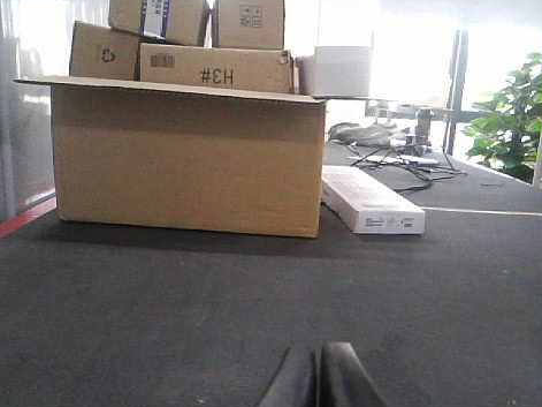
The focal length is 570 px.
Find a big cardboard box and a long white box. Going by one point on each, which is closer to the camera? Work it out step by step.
Big cardboard box: at (149, 153), depth ≈ 94.5 cm
Long white box: at (371, 209), depth ≈ 107.3 cm
Comparison: 94.5 < 107.3
Answer: big cardboard box
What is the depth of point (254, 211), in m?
0.98
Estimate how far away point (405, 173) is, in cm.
189.7
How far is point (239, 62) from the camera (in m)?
0.95
